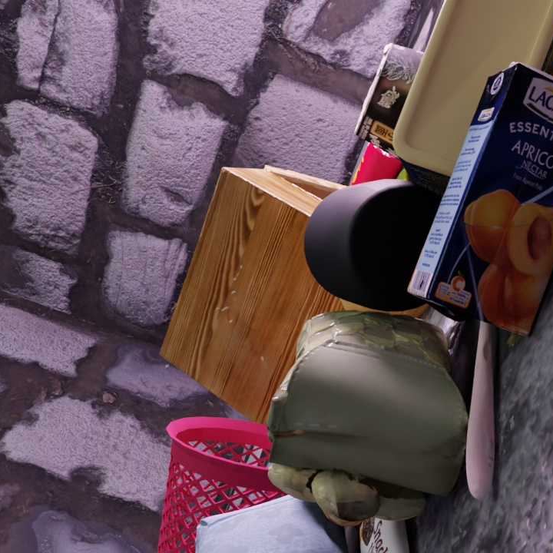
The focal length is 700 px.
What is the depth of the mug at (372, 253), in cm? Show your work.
Edges: (304, 234), (428, 234)
Physical size ≈ 8.3 cm
Size in pixels = 428 - 304 = 124 px
Distance from the camera = focal length * physical size / size in pixels = 700 * 8.3 / 124 = 46.9 cm
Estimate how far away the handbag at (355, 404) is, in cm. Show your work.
Edges: (356, 310), (356, 523)
Physical size ≈ 13.4 cm
Size in pixels = 523 - 310 = 213 px
Distance from the camera = focal length * physical size / size in pixels = 700 * 13.4 / 213 = 44.0 cm
